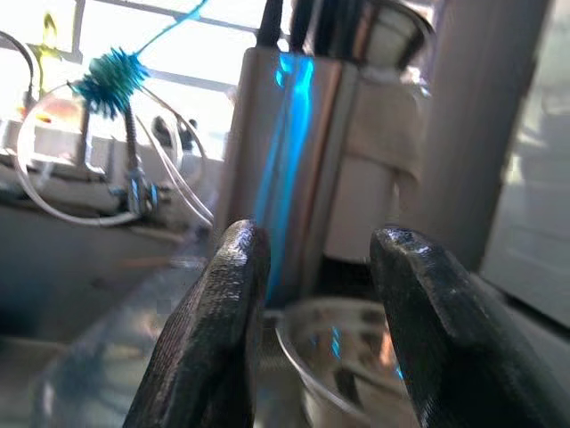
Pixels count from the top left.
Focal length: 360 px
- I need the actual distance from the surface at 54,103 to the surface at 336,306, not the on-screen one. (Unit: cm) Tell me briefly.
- Roughly 56.4 cm.
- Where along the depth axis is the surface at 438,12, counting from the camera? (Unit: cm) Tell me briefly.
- It's roughly 56.1 cm from the lens.
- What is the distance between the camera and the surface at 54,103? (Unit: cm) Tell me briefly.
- It's roughly 57.1 cm from the lens.
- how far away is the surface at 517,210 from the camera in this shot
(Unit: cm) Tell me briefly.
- Estimated at 43.7 cm.
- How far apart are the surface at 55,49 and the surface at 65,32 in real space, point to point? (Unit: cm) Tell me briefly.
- 3.4 cm or so.
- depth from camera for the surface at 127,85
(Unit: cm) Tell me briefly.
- Somewhere near 42.5 cm.
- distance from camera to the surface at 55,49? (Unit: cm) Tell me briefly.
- The depth is 60.8 cm.
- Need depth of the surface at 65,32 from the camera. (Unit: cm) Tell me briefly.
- It's roughly 60.7 cm from the lens.
